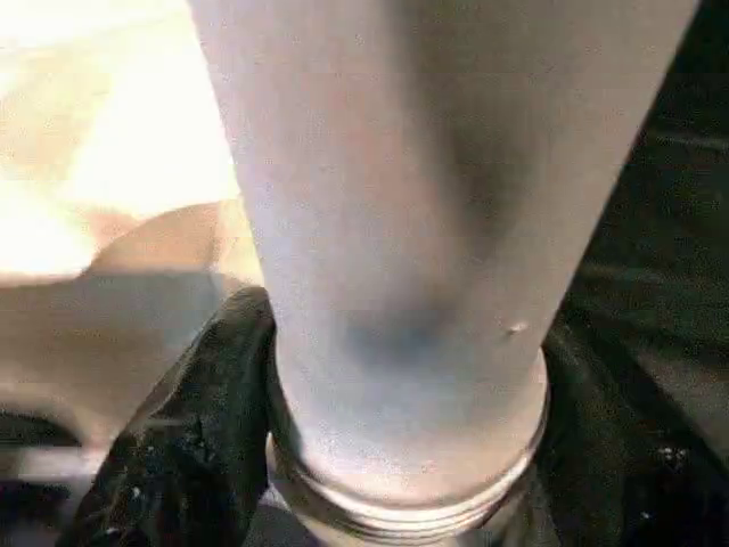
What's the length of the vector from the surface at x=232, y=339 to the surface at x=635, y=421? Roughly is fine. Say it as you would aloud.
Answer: sixty-seven millimetres
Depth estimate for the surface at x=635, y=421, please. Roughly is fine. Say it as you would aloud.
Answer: sixty-seven millimetres
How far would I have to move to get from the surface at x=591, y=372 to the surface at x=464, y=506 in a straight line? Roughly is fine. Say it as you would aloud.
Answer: thirty-four millimetres
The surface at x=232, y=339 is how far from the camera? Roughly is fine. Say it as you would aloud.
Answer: eighty-three millimetres
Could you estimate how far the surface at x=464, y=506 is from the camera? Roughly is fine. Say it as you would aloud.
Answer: eighty-two millimetres
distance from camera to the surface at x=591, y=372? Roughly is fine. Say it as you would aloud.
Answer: seventy-five millimetres
